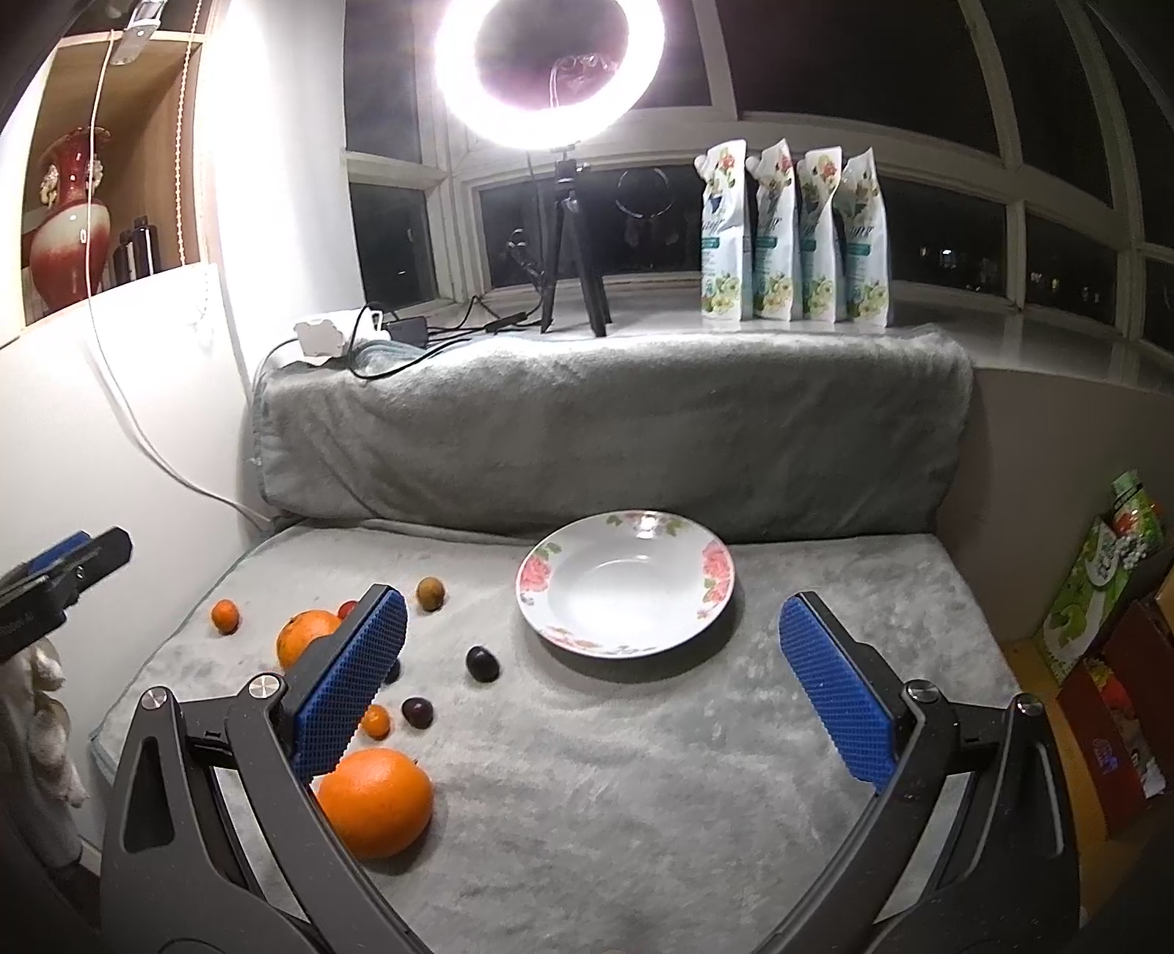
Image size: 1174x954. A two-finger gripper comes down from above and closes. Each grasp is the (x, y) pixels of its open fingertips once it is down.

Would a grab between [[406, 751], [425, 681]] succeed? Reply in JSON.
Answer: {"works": true}

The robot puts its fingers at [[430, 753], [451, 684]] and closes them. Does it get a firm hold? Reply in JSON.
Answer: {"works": false, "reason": "slips"}

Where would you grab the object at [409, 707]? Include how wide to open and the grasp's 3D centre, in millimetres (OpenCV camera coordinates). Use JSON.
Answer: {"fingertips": [[401, 724], [440, 701]], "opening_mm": 36, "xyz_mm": [-125, 183, 279]}

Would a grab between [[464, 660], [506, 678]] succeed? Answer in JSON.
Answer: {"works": true}

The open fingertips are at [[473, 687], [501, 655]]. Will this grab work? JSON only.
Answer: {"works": true}

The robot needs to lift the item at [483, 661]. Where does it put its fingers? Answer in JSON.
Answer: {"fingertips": [[458, 679], [511, 659]]}

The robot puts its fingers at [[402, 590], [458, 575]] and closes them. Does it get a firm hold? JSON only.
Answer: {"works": false, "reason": "misses"}

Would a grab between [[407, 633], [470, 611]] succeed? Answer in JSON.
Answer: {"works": false, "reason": "misses"}

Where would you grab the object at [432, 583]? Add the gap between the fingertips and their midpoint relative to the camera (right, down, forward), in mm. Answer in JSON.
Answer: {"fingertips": [[401, 605], [467, 594]], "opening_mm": 67, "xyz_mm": [-147, 128, 395]}

